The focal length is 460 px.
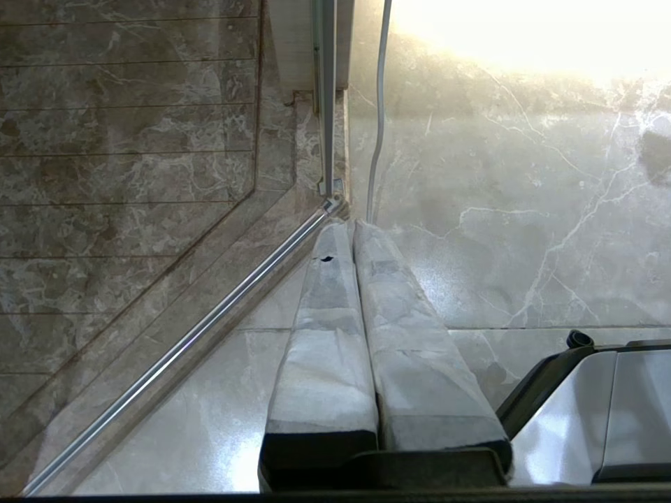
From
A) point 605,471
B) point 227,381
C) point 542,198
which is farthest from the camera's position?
point 542,198

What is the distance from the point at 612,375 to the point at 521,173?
369 mm

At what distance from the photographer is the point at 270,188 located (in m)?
0.652

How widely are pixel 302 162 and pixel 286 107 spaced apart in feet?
0.334

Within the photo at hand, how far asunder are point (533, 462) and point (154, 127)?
633 mm

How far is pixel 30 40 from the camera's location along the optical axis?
711 mm

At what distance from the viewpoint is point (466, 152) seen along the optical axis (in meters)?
0.687

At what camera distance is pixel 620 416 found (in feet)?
1.230

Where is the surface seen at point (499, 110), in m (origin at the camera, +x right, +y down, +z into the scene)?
(0.245, -0.213, 0.706)

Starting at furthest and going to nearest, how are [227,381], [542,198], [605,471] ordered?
[542,198] → [227,381] → [605,471]

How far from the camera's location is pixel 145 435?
1.880 feet

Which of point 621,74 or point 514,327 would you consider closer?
point 514,327

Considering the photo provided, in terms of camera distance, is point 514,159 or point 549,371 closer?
point 549,371

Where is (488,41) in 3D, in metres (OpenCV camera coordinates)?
(0.238, -0.330, 0.736)

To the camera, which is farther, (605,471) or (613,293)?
(613,293)

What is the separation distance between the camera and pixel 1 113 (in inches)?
26.44

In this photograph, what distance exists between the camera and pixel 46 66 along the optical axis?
698 mm

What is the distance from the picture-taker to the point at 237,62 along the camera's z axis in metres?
0.703

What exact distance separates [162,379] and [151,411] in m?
0.054

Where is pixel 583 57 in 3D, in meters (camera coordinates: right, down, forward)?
(0.381, -0.300, 0.731)

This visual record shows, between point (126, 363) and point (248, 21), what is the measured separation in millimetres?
548

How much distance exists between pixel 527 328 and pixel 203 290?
1.425 ft

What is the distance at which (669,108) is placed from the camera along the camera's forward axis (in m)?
0.711
